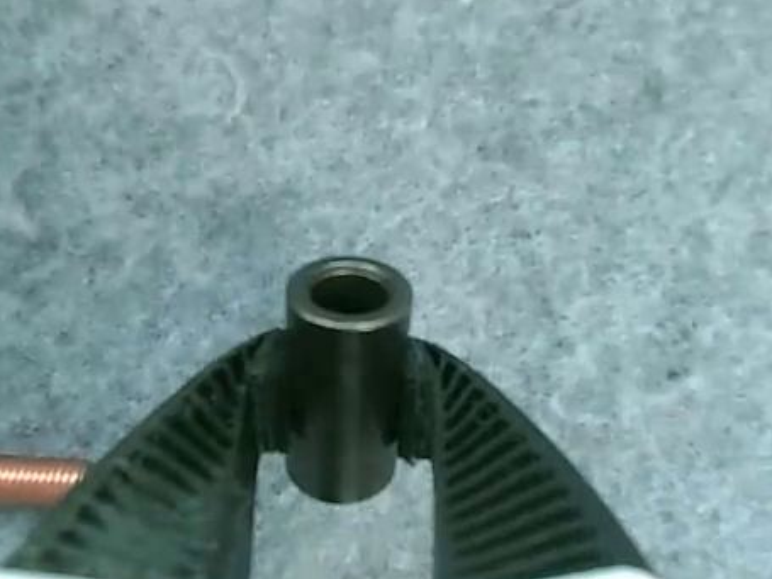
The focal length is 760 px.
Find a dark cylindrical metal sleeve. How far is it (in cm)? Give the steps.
Position in the image: (350, 304)
Edge pixels: (334, 502), (352, 258)
Span in the image = √((352 - 334)² + (502 - 258)²) = 245 px
Physical span ≈ 3.9 cm
Distance = focal length · physical span / span in the image = 760 · 3.9 / 245 = 12.1 cm
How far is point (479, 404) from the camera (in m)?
0.108
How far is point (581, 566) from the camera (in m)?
0.079
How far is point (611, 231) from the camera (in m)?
0.151
